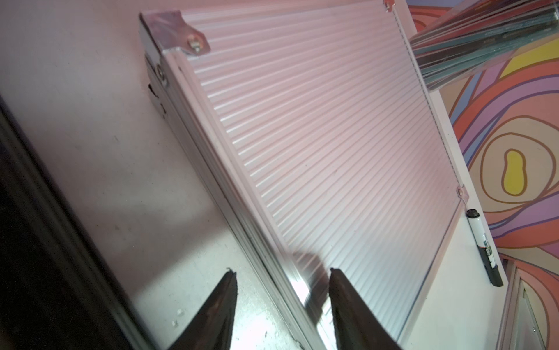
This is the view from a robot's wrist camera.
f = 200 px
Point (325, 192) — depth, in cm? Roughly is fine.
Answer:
About 10 centimeters from the camera.
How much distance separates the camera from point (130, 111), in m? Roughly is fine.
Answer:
Its depth is about 0.12 meters.
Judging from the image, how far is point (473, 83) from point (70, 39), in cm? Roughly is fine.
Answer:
About 55 centimeters apart.
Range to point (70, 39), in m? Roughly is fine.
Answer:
The camera is 0.11 meters from point (70, 39).
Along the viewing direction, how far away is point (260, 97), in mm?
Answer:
Depth: 93 millimeters.
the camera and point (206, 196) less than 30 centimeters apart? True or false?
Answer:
true
